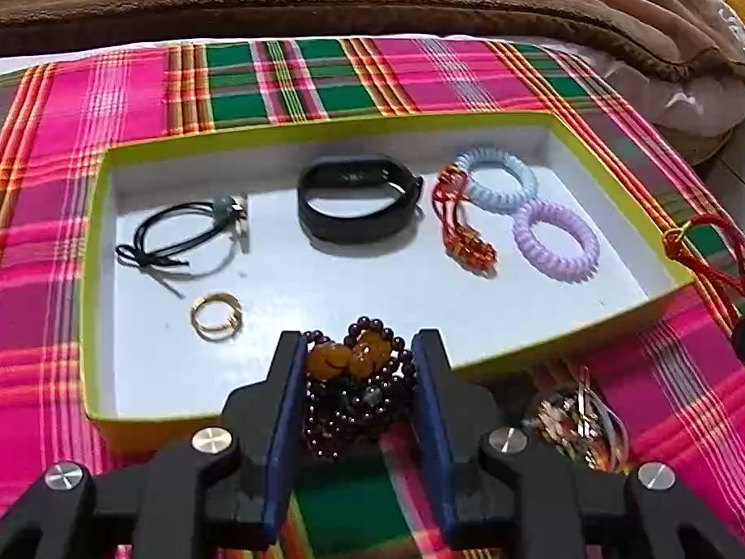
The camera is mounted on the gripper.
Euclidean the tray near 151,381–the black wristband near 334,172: 6in
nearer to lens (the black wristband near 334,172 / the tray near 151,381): the tray
